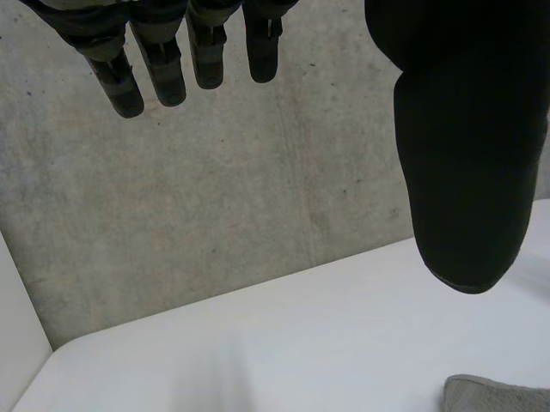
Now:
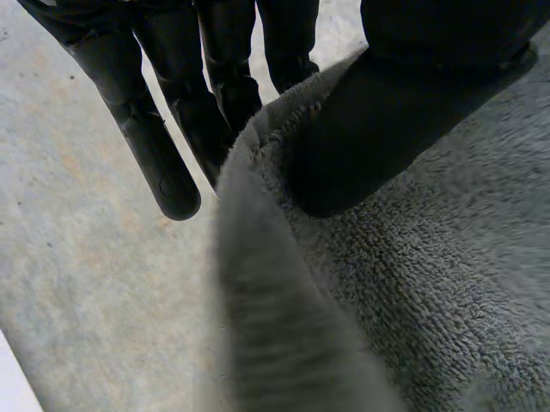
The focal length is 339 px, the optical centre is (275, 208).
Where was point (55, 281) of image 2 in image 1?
[31, 131]
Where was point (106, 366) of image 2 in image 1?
[69, 224]
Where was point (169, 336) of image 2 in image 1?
[133, 214]
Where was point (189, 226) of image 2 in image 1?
[175, 117]
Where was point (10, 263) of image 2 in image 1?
out of view
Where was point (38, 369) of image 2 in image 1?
[4, 208]
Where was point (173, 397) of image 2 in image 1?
[125, 266]
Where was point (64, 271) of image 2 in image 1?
[41, 125]
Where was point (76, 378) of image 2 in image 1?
[40, 226]
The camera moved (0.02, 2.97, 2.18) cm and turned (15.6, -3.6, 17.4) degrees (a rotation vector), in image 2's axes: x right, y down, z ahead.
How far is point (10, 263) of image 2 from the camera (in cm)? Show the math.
Match in image 1: out of view, so can't triangulate
Estimated depth ≈ 59.4 cm
